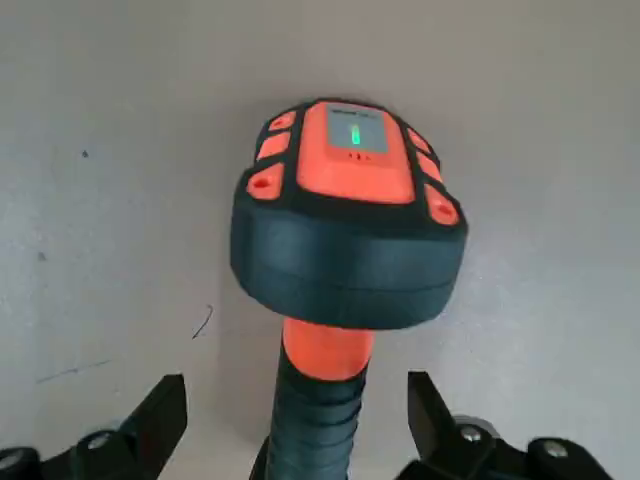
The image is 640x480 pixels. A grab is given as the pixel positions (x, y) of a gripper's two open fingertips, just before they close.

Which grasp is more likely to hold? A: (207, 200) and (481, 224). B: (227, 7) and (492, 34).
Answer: A

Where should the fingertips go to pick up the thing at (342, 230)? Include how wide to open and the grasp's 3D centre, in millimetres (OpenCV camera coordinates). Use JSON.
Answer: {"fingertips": [[205, 193], [486, 199]], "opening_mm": 88, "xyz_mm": [8, -14, 121]}

